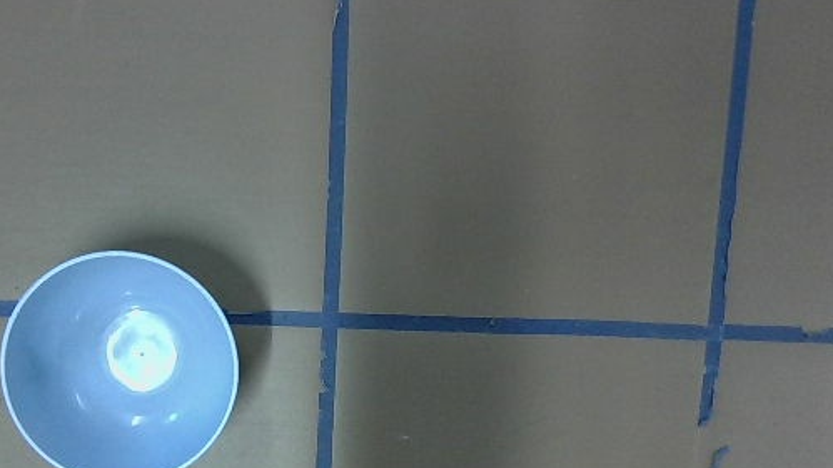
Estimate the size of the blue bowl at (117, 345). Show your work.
Actual size ~ 13.5 cm
Edges: (35, 284), (202, 451)
Size in the image = sqrt((202 - 35)**2 + (451 - 284)**2) = 236 px
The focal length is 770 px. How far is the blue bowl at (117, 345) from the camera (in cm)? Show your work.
Distance from the camera = focal length * actual size / size in the image = 770 * 13.5 / 236 = 44.0 cm
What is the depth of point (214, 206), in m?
0.48
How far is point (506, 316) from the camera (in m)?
0.49
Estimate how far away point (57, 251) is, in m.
0.49
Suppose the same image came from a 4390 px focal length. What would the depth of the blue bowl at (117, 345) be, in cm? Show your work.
Distance from the camera = focal length * actual size / size in the image = 4390 * 13.5 / 236 = 251.1 cm
